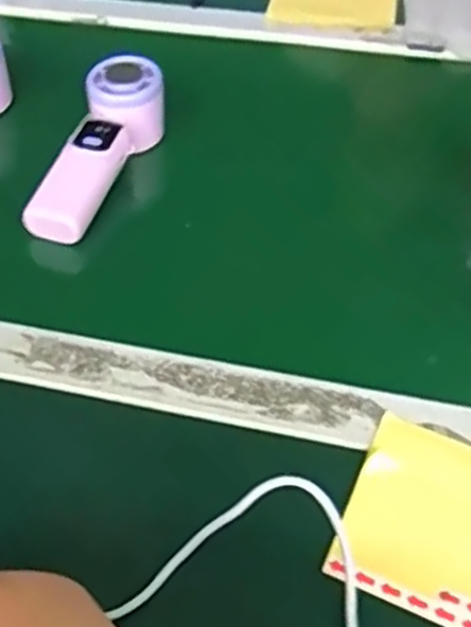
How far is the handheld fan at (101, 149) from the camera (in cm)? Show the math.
Opposite edges: (147, 57), (60, 243)
True span ≈ 15.0 cm
Span in pixels = √((147 − 60)² + (243 − 57)²) = 205 px
Focal length ≈ 760 px
Distance from the camera = focal length × true span / span in pixels = 760 × 15.0 / 205 = 55.6 cm
